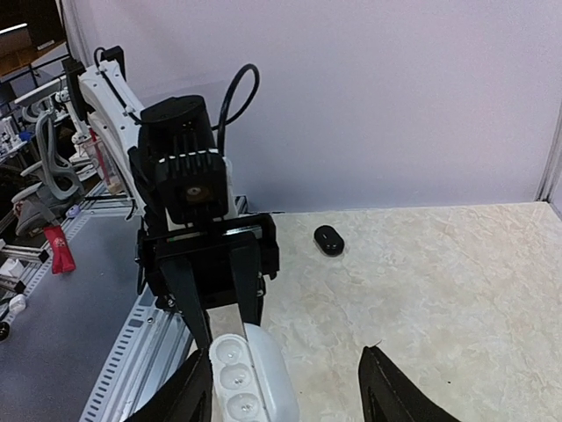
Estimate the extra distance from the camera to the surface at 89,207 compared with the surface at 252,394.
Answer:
0.658 metres
